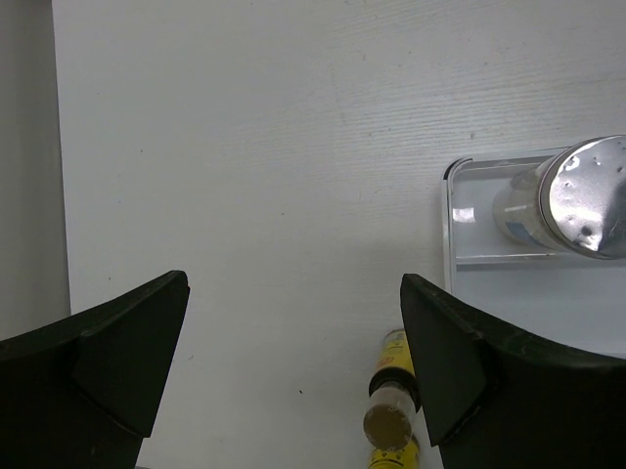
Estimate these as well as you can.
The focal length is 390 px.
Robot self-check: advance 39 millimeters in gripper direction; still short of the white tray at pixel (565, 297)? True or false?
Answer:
True.
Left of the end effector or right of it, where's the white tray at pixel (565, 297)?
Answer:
right
